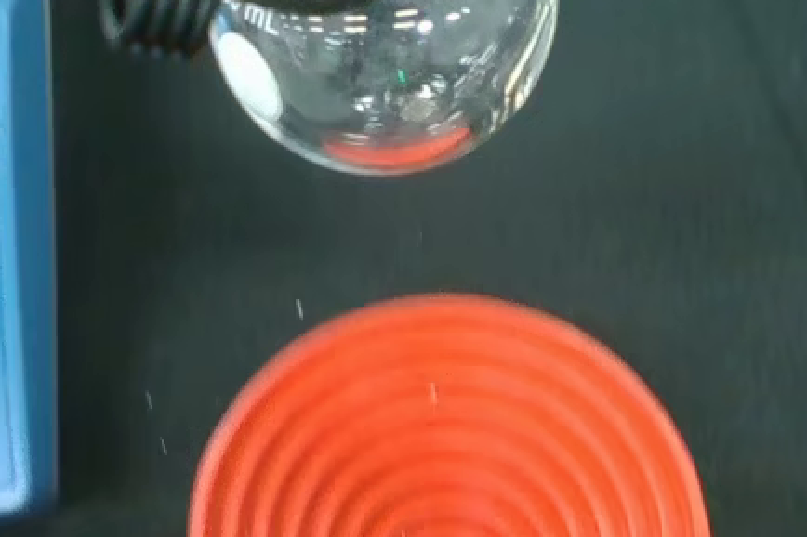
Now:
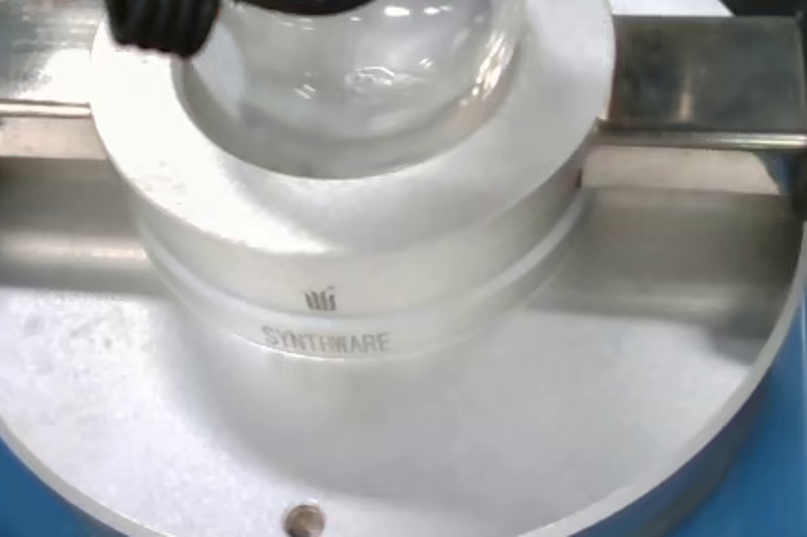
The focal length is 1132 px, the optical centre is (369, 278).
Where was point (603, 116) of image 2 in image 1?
out of view
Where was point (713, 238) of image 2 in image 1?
out of view
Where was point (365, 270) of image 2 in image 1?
out of view
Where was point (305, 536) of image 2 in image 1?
out of view
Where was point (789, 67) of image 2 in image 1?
out of view
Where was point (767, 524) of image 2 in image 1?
out of view
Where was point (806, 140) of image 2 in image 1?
out of view
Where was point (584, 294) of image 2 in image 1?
out of view
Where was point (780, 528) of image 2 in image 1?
out of view
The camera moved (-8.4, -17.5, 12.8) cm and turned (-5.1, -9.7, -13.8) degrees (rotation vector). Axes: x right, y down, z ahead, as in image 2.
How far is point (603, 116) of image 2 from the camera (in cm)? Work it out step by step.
Same point in image 1: out of view, so can't triangulate
Depth by eye ≈ 16.1 cm
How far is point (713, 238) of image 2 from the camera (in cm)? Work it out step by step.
Same point in image 1: out of view, so can't triangulate
Depth by eye ≈ 17.5 cm
